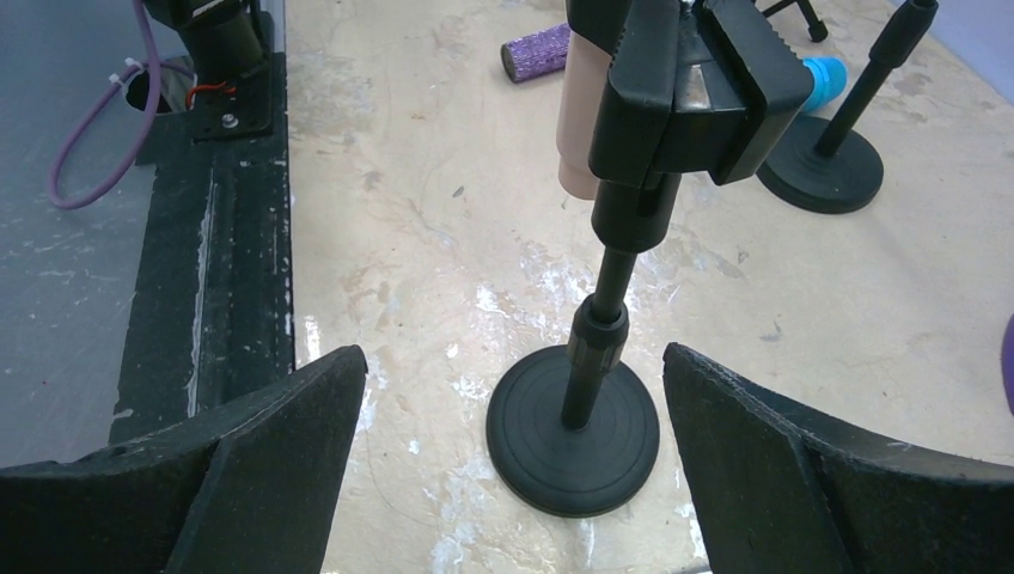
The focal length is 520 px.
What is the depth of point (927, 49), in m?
0.56
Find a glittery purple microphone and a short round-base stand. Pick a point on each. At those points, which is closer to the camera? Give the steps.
Glittery purple microphone: pixel (533, 54), depth ≈ 50.2 cm
Short round-base stand: pixel (575, 472), depth ≈ 30.7 cm
Comparison: 30.7 < 50.2
Closer: short round-base stand
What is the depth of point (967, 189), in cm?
45.3
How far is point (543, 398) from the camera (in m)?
0.33
